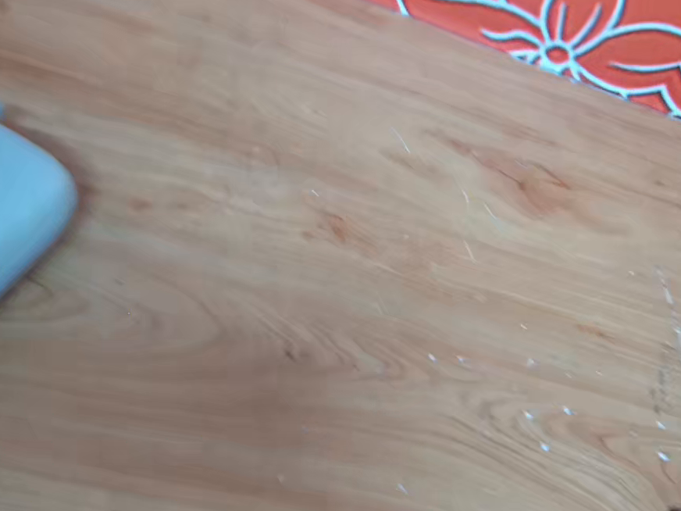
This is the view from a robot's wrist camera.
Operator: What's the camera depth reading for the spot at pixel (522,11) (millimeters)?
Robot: 456 millimetres
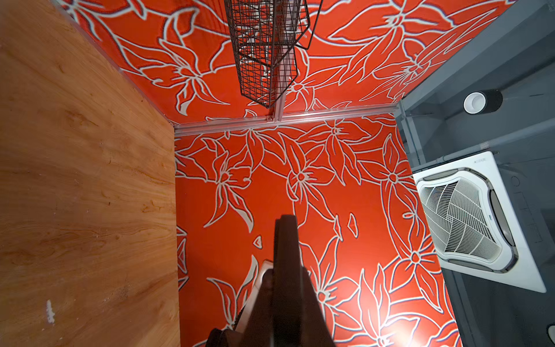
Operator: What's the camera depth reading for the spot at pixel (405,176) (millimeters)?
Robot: 812 millimetres
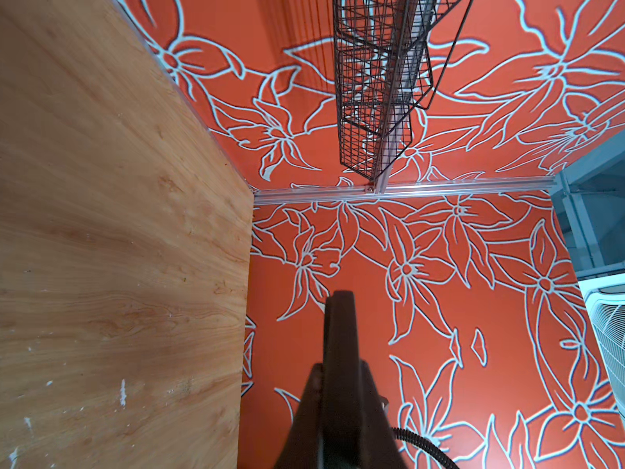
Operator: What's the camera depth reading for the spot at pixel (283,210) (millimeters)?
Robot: 868 millimetres
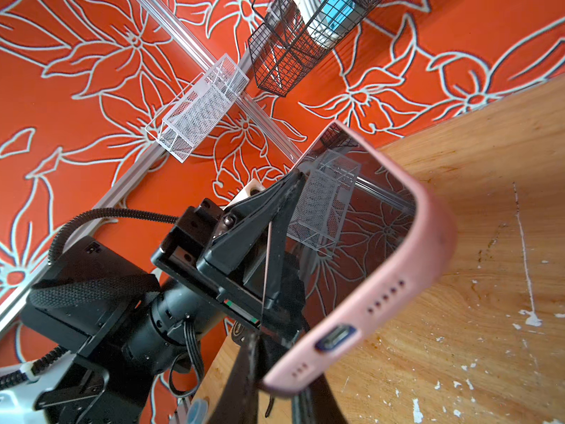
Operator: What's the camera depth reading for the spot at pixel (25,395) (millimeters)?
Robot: 195 millimetres
